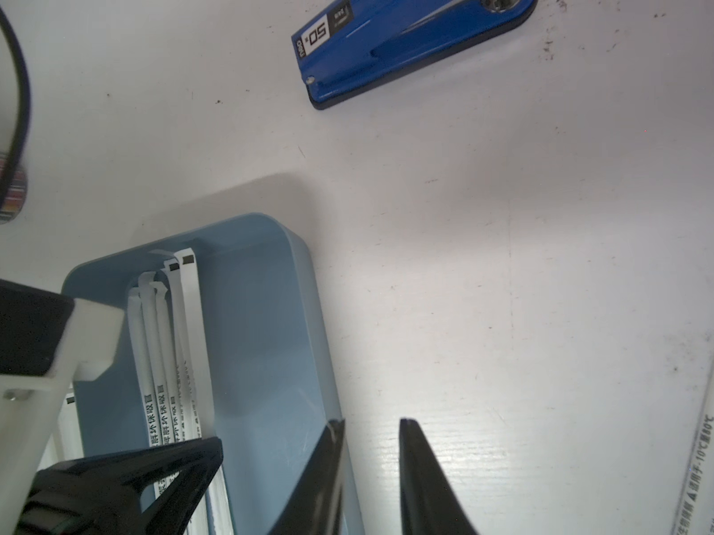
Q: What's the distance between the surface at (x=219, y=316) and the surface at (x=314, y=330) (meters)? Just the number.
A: 0.082
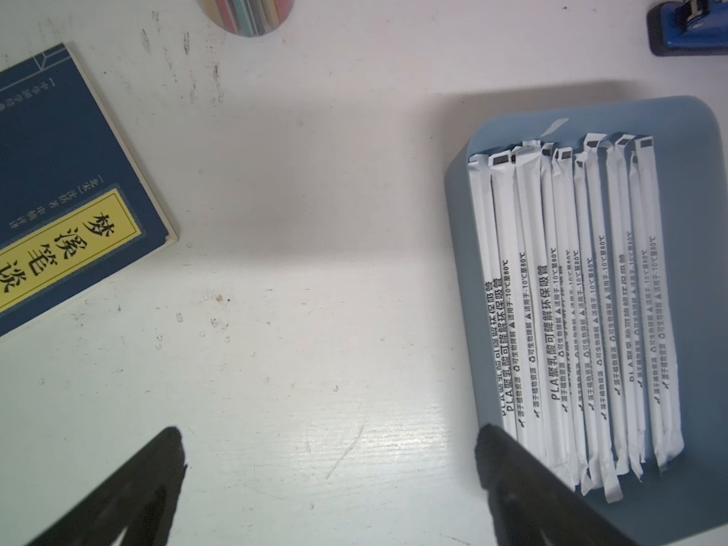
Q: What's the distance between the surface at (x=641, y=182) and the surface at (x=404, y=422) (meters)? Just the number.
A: 0.248
